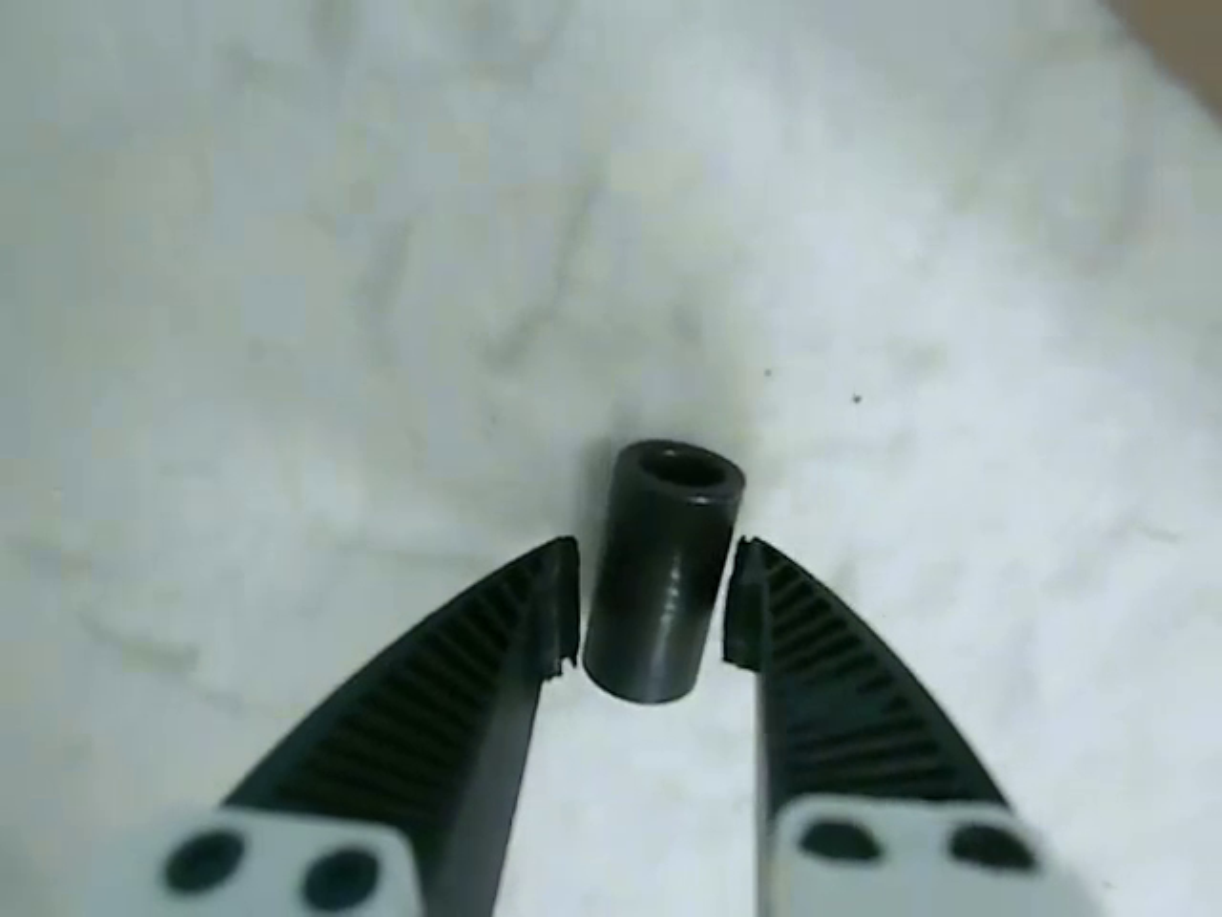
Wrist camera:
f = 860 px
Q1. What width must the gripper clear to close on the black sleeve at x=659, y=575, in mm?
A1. 18

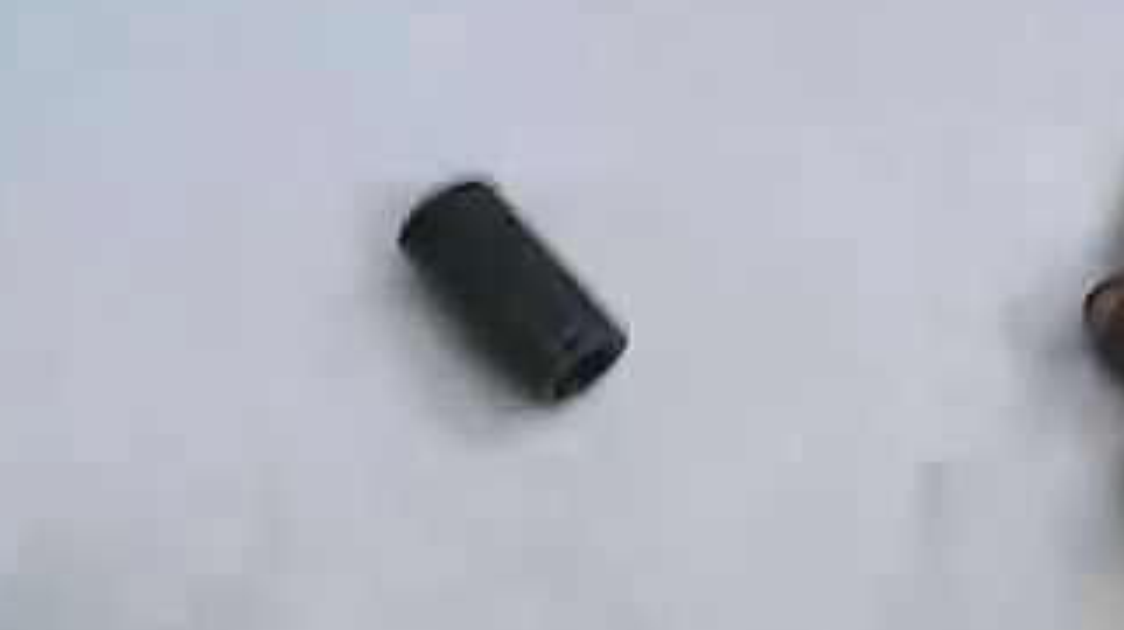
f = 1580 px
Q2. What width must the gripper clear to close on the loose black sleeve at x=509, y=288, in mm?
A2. 18

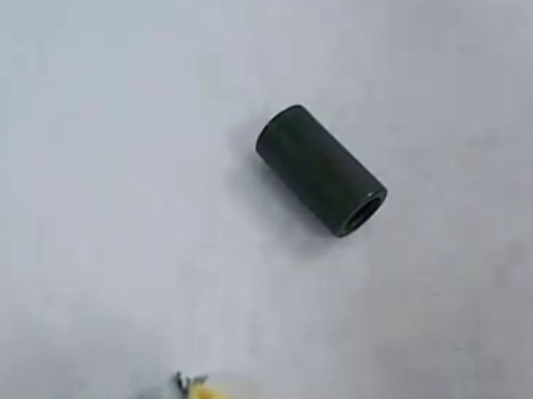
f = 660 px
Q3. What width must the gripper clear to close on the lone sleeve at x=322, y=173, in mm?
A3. 18

